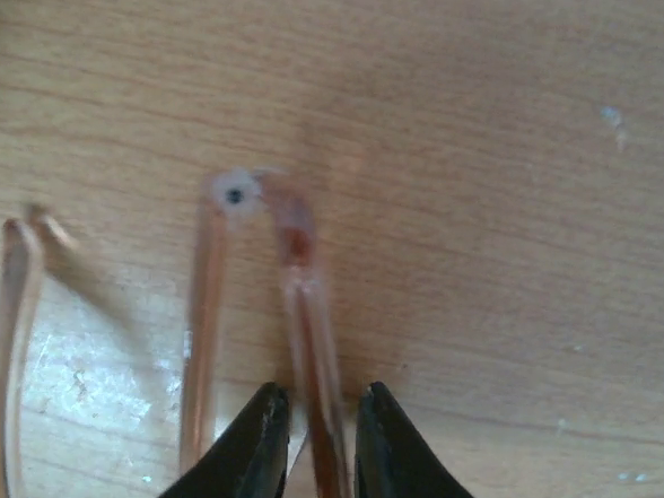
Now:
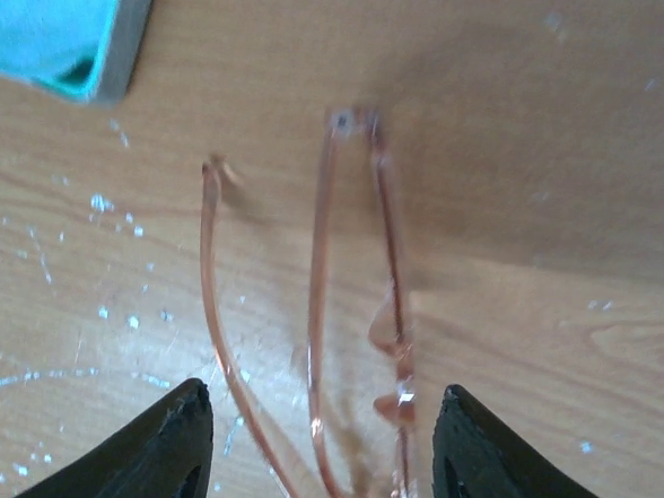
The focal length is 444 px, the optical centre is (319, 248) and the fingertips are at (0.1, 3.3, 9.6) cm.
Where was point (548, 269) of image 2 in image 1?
[572, 434]
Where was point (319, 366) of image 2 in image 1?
out of view
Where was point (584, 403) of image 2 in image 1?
out of view
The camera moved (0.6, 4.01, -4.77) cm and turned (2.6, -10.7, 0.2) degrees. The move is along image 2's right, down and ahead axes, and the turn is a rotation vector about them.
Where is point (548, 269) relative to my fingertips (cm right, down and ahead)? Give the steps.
In image 1: (572, 434)
Lens distortion: small
Corrected for the turn = (572, 434) rotated by (-2.6, 10.7, -0.2) degrees = (705, 486)
Disparity in y = 486 − 269 = 217 px
Pixels from centre = 486 − 248 = 238 px
Depth = (focal length × move down − pixels from centre × move ahead) ÷ disparity = (444 × 4.01 − 238 × (-4.77)) ÷ 217 = (1780.44 − (-1135.26)) ÷ 217 = 2915.7 ÷ 217 = 13.4 cm
Right of the camera = (x − centre x) × depth ÷ focal length = (548 − 319) × 13.4 ÷ 444 = 6.9 cm
Down from the camera = (y − centre y) × depth ÷ focal length = (269 − 248) × 13.4 ÷ 444 = 0.6 cm
From the fingertips = (right, down, depth) − fingertips = (6.9, 0.6, 13.4) − (0.1, 3.3, 9.6) = (6.8, -2.7, 3.8) cm
Between the fingers? no
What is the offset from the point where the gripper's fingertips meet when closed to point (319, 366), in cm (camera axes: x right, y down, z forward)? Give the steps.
In image 1: out of view, so can't triangulate
Depth ≈ 15.2 cm
Right of the camera = (x − centre x) × depth ÷ focal length = (319 − 319) × 15.2 ÷ 444 = 0.0 cm
Down from the camera = (y − centre y) × depth ÷ focal length = (366 − 248) × 15.2 ÷ 444 = 4.0 cm
From the fingertips = (right, down, depth) − fingertips = (0.0, 4.0, 15.2) − (0.1, 3.3, 9.6) = (-0.1, 0.7, 5.6) cm
Between the fingers? no
